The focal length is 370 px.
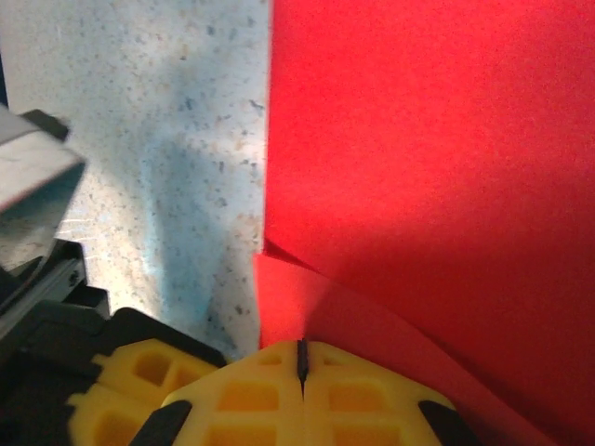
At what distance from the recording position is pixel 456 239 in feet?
0.21

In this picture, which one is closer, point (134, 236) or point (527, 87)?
point (527, 87)

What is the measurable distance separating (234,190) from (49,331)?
0.212 feet

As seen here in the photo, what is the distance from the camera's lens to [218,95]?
115 mm

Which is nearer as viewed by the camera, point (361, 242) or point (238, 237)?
point (361, 242)

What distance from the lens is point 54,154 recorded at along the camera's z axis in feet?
0.22

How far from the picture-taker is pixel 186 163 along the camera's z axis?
0.14 meters

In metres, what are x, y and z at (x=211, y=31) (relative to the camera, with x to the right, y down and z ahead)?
(-0.027, -0.061, 0.112)

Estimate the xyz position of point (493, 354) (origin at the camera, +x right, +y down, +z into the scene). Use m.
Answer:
(0.033, 0.022, 0.062)

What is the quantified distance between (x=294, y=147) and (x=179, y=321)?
0.11 metres

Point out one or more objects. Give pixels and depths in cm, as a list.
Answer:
- tabletop (168,139): 14.5 cm

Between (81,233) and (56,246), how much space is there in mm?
173

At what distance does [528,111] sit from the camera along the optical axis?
0.05 metres

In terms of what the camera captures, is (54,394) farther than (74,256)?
No

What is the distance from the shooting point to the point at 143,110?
0.16m

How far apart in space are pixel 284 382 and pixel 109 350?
0.202 ft

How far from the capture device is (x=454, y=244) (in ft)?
0.21

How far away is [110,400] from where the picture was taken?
0.305ft
